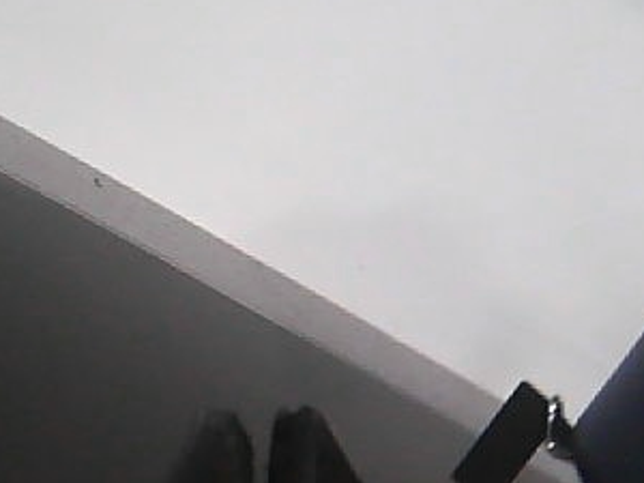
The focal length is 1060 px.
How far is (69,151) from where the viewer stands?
1.845 feet

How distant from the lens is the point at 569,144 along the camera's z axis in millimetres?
595

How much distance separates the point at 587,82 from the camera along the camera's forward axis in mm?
584

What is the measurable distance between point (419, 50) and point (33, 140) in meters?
0.21

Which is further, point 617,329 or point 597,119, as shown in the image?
point 617,329

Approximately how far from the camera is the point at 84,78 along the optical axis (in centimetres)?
54.9

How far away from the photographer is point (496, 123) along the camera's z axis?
58.6 cm

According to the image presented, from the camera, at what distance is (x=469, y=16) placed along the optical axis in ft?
1.85

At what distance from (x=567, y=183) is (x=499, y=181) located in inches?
1.54

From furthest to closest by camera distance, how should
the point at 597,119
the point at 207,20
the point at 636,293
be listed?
the point at 636,293, the point at 597,119, the point at 207,20

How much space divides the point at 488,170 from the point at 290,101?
0.388 ft

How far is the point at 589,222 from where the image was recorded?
24.11 inches

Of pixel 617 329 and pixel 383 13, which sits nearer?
pixel 383 13

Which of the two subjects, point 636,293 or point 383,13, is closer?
point 383,13

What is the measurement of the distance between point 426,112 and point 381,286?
10.4 centimetres

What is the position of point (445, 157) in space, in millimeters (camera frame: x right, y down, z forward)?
(68, -47, 589)

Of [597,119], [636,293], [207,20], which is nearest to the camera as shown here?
[207,20]

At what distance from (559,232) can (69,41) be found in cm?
29.3

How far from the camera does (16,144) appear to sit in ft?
1.73

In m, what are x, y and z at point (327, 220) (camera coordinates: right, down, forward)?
(0.003, -0.012, 0.594)

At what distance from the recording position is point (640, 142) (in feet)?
1.97

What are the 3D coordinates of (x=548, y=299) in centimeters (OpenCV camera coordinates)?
(13.1, 3.3, 62.7)

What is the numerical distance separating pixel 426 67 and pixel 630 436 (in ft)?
0.91
